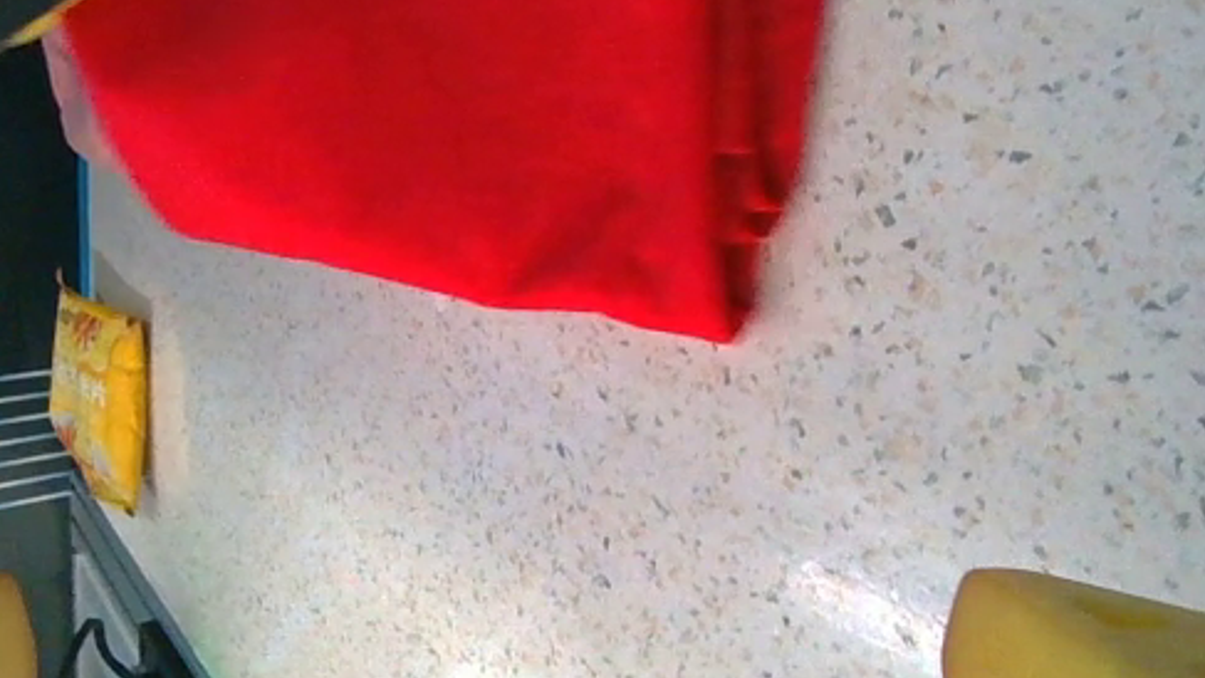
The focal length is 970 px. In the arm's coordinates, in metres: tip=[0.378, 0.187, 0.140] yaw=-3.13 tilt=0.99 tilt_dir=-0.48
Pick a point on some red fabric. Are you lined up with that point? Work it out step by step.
Red fabric: pixel (471, 35)
Going straight down, the gripper lands at: (1075, 429)
Error right in the picture ≈ -0.146 m
Error up in the picture ≈ 0.088 m
Picture right, in the arm's axes = (cos(yaw), sin(yaw)) = (cos(-3.13), sin(-3.13)) = (-1.000, -0.012)
Picture up, in the arm's axes = (-sin(yaw), cos(yaw)) = (0.012, -1.000)
Move = error right · picture right + error up · picture up = -0.146 · (-1.000, -0.012) + 0.088 · (0.012, -1.000) = (0.147, -0.086) m
Target = tip + move = (0.378, 0.187) + (0.147, -0.086) = (0.525, 0.101) m
Distance to move = √(0.147² + (-0.086)²) = 0.170 m
Lined up (within 0.02 m)? 0.170 ≥ 0.02, so no
